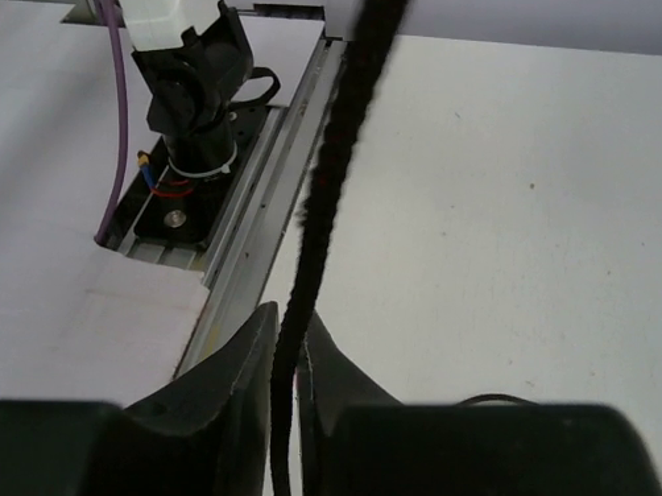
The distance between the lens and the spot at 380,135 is 536 millimeters.
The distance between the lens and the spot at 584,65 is 606 millimeters.
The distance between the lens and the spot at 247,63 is 428 millimeters.
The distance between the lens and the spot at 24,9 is 748 millimeters.
